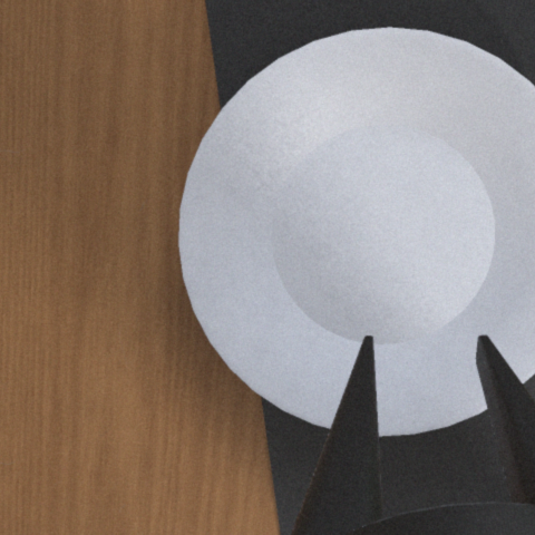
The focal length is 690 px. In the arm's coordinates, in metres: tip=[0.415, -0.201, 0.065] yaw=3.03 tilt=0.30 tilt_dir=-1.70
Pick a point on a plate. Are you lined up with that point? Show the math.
Plate: pixel (386, 225)
Spot straight below the gripper: (388, 234)
Gap right in the image ≈ -0.001 m
Gap up in the image ≈ 0.004 m
Image right, in the arm's axes = (cos(yaw), sin(yaw)) = (cos(3.03), sin(3.03)) = (-0.994, 0.111)
Image up, in the arm's axes = (-sin(yaw), cos(yaw)) = (-0.111, -0.994)
Move = gap right × image right + gap up × image up = -0.001 × (-0.994, 0.111) + 0.004 × (-0.111, -0.994) = (0.001, -0.004) m
New position = tip + move = (0.415, -0.201) + (0.001, -0.004) = (0.416, -0.205) m
Distance to move = √(0.001² + (-0.004)²) = 0.004 m
Lined up (within 0.02 m)? 0.004 < 0.02, so yes
